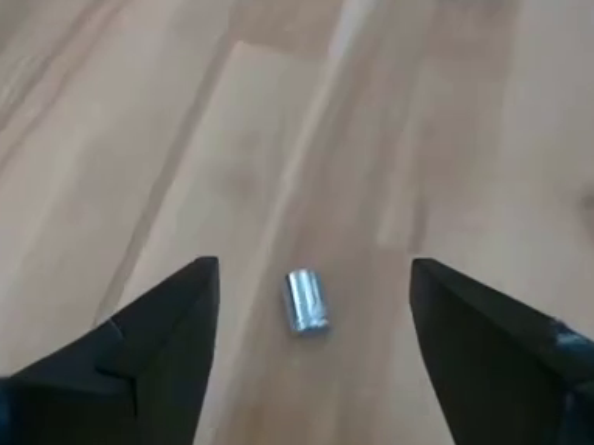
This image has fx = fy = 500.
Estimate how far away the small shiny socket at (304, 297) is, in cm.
18.3
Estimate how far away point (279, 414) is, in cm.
17.2
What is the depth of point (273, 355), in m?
0.18
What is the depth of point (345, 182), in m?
0.21
